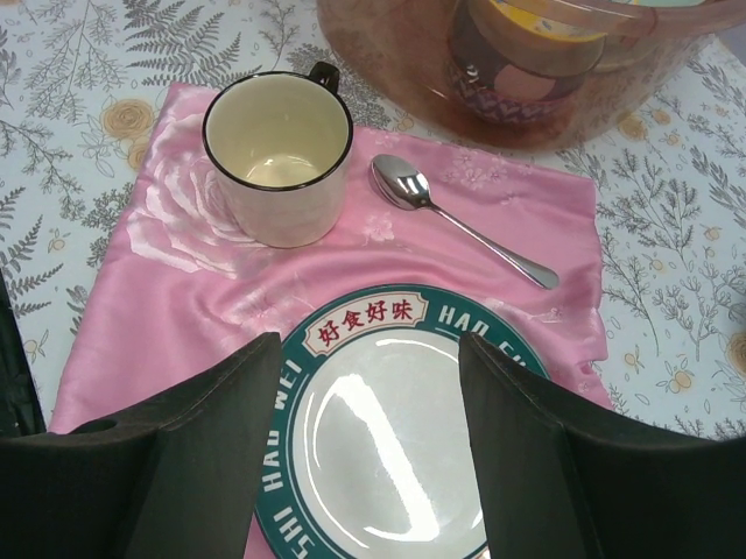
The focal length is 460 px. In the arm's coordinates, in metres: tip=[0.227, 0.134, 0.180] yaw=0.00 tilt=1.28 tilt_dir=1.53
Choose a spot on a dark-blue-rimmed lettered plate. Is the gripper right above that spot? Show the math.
Dark-blue-rimmed lettered plate: at (385, 467)
Spot straight below the gripper: (339, 411)
Error right in the image: about 0.029 m
Error up in the image: about -0.034 m
Image right, in the arm's axes = (cos(yaw), sin(yaw)) = (cos(0.00), sin(0.00)) = (1.000, 0.000)
Image up, in the arm's axes = (-sin(yaw), cos(yaw)) = (0.000, 1.000)
Move = error right * image right + error up * image up = 0.029 * (1.000, 0.000) + (-0.034) * (0.000, 1.000) = (0.029, -0.034) m
Goal = tip + move = (0.227, 0.134) + (0.029, -0.034) = (0.256, 0.100) m
Distance to move = sqrt(0.029^2 + (-0.034)^2) = 0.045 m
Lined up (within 0.02 m)? 0.045 >= 0.02, so no
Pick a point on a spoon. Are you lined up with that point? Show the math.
Spoon: at (455, 223)
Spot straight below the gripper: (339, 411)
Error right in the image: about 0.085 m
Error up in the image: about 0.144 m
Image right, in the arm's axes = (cos(yaw), sin(yaw)) = (cos(0.00), sin(0.00)) = (1.000, 0.000)
Image up, in the arm's axes = (-sin(yaw), cos(yaw)) = (0.000, 1.000)
Move = error right * image right + error up * image up = 0.085 * (1.000, 0.000) + 0.144 * (0.000, 1.000) = (0.085, 0.144) m
Goal = tip + move = (0.227, 0.134) + (0.085, 0.144) = (0.312, 0.278) m
Distance to move = sqrt(0.085^2 + 0.144^2) = 0.167 m
Lined up (within 0.02 m)? 0.167 >= 0.02, so no
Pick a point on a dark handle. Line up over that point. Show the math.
Dark handle: at (326, 76)
Spot straight below the gripper: (339, 411)
Error right in the image: about -0.020 m
Error up in the image: about 0.211 m
Image right, in the arm's axes = (cos(yaw), sin(yaw)) = (cos(0.00), sin(0.00)) = (1.000, 0.000)
Image up, in the arm's axes = (-sin(yaw), cos(yaw)) = (0.000, 1.000)
Move = error right * image right + error up * image up = -0.020 * (1.000, 0.000) + 0.211 * (0.000, 1.000) = (-0.020, 0.211) m
Goal = tip + move = (0.227, 0.134) + (-0.020, 0.211) = (0.207, 0.345) m
Distance to move = sqrt((-0.020)^2 + 0.211^2) = 0.212 m
Already lined up (within 0.02 m)? 0.212 >= 0.02, so no
